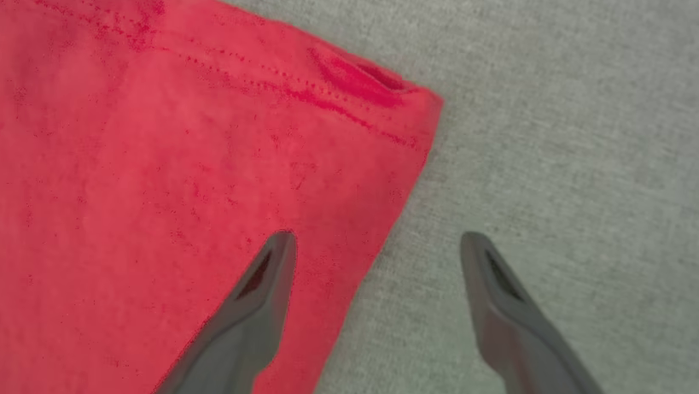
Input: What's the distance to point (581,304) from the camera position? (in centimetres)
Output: 13.2
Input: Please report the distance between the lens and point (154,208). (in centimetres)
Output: 13.3
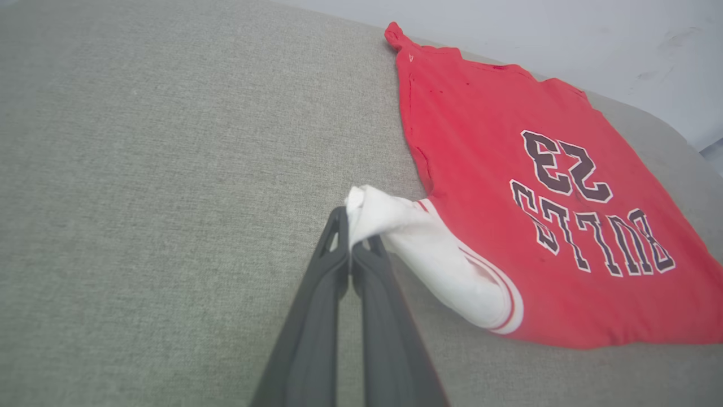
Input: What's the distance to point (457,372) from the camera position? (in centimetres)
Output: 16.6
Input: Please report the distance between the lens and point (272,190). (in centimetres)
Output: 19.1
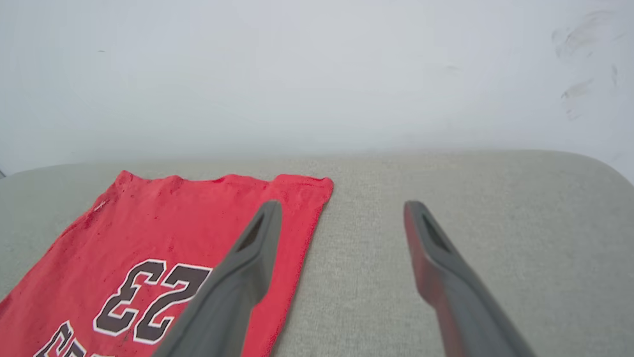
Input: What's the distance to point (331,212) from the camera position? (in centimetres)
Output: 37.3
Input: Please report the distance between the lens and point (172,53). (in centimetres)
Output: 60.9
